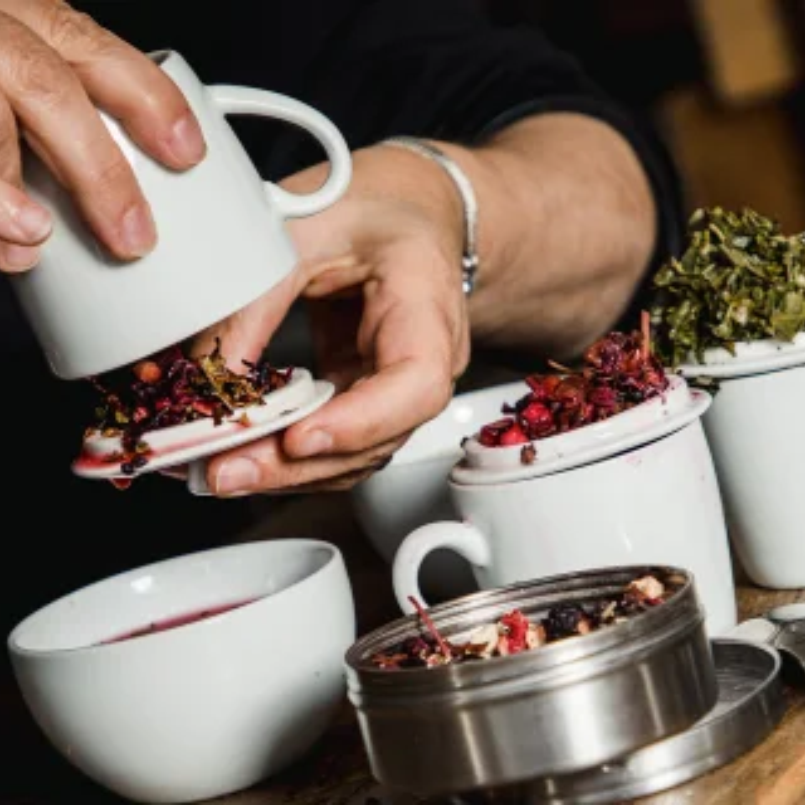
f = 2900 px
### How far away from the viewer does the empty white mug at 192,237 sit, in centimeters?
77 centimeters.

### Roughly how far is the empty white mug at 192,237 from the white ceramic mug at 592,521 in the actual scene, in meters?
0.13 meters.

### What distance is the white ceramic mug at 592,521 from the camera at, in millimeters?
783 millimeters.

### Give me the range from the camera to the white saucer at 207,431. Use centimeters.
79 centimeters.

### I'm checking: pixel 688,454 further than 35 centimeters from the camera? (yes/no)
Yes.

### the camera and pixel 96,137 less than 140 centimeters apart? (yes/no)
Yes.

